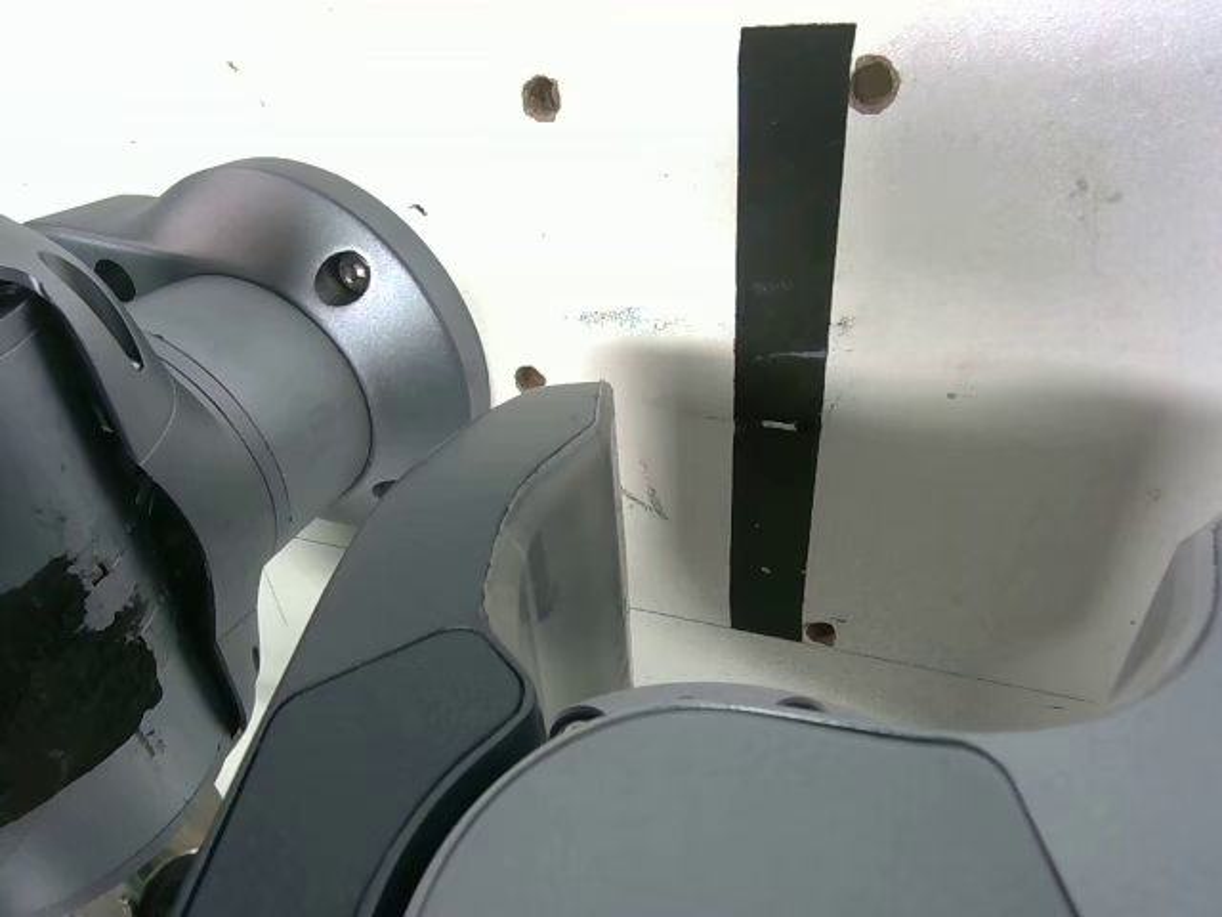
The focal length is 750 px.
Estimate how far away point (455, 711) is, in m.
0.067
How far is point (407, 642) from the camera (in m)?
0.074
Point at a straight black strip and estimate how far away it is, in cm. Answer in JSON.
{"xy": [791, 65], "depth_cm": 13.4}
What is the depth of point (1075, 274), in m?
0.136
